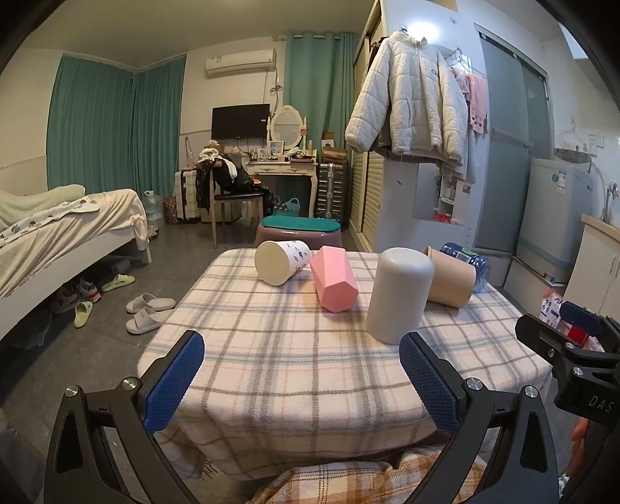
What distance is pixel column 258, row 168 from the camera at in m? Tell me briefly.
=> 2.29 meters, roughly.
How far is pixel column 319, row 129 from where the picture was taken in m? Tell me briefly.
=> It's about 2.41 meters away.
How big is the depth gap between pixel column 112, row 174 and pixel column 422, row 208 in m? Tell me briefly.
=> That's about 1.04 meters.
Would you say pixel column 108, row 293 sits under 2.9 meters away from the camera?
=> yes
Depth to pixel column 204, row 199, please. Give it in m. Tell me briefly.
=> Maybe 1.85 meters.
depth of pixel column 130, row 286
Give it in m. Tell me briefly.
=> I'd estimate 1.27 meters.
